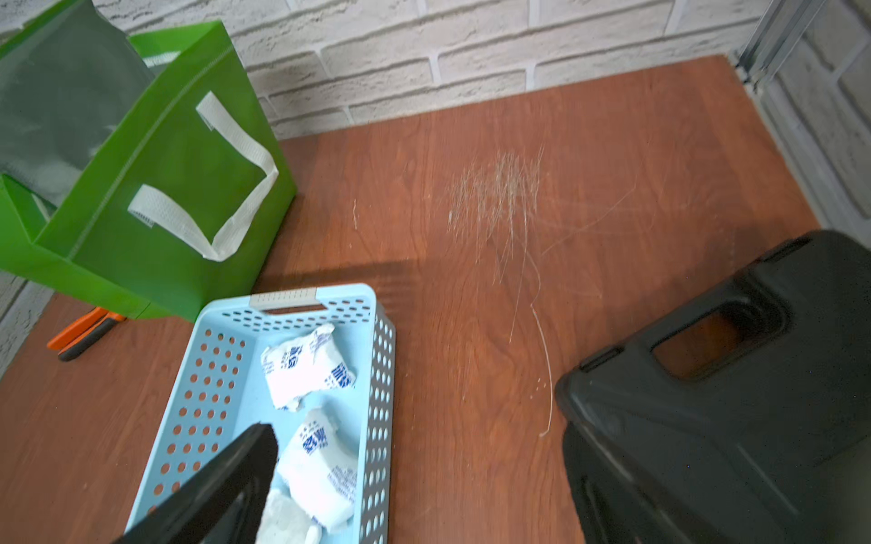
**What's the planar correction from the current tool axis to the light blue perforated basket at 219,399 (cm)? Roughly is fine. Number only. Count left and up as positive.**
+23, -19

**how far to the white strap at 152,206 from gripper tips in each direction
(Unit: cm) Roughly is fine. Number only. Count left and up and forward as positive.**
+24, +1, +20

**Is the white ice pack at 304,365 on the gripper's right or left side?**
left

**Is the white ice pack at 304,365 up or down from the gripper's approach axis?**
down

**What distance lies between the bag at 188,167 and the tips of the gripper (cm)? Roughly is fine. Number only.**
34

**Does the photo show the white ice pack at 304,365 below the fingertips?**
no

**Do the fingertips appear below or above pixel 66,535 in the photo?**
above

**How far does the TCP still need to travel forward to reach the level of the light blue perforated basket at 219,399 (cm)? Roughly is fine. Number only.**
18

